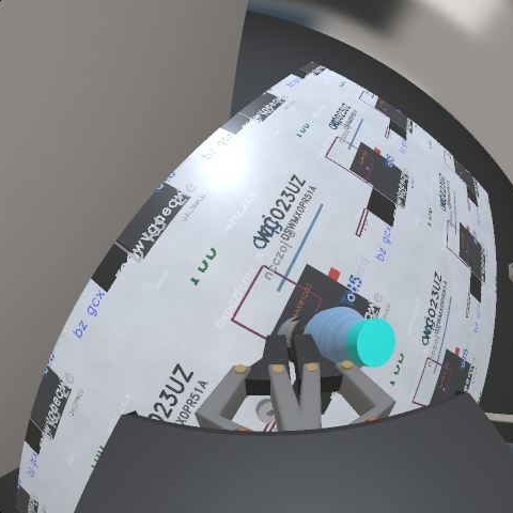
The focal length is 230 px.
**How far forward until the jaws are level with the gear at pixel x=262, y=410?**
5.3 centimeters.

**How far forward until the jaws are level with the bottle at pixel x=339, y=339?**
2.0 centimeters.

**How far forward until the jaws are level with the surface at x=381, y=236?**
22.4 centimeters.

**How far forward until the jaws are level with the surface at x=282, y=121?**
32.3 centimeters.

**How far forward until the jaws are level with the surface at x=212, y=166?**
23.1 centimeters.

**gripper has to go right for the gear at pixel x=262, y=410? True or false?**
False.

